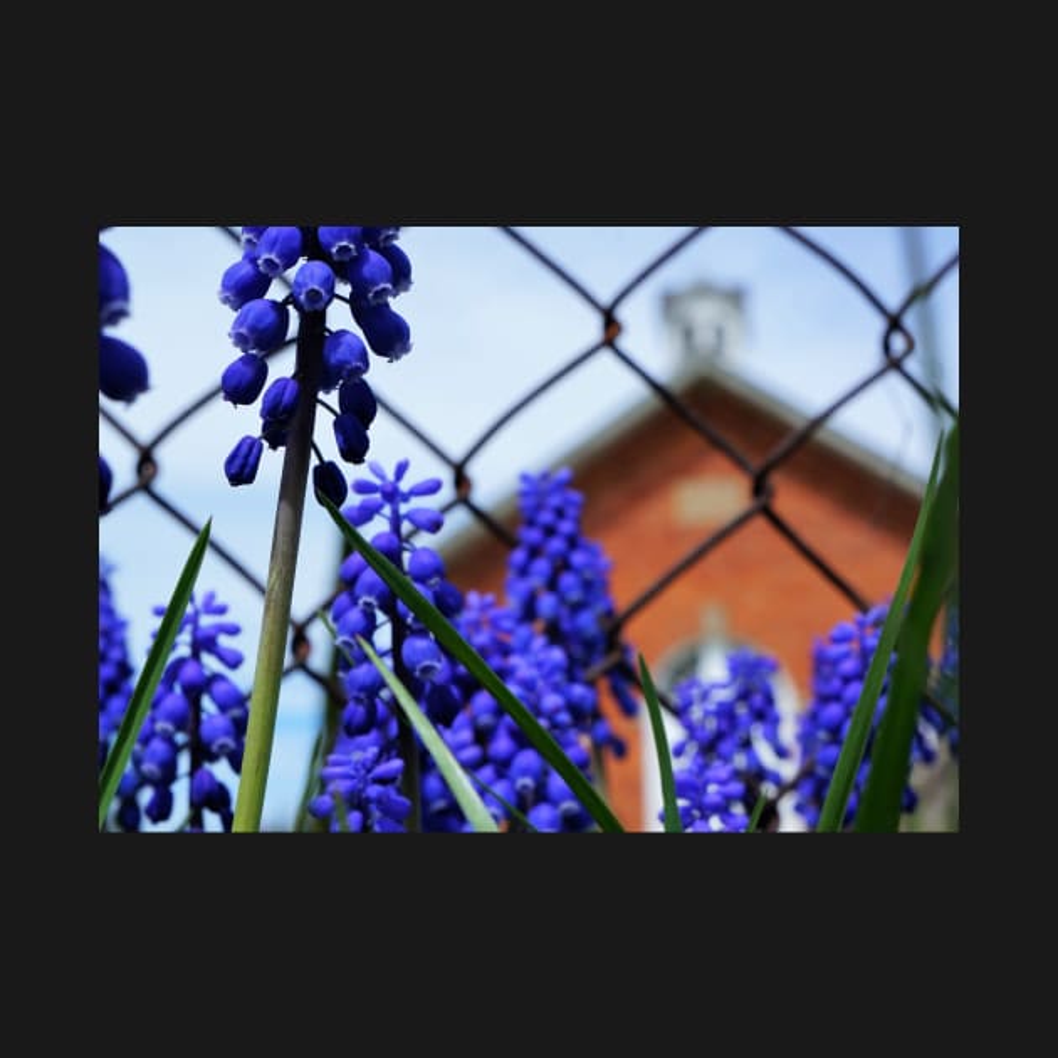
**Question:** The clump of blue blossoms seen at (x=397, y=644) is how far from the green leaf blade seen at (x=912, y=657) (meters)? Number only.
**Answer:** 0.121

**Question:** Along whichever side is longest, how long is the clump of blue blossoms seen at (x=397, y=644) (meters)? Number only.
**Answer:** 0.063

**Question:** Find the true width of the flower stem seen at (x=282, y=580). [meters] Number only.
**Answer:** 0.004

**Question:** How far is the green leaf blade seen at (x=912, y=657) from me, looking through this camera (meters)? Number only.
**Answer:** 0.320

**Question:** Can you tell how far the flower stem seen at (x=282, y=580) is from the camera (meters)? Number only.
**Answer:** 0.360

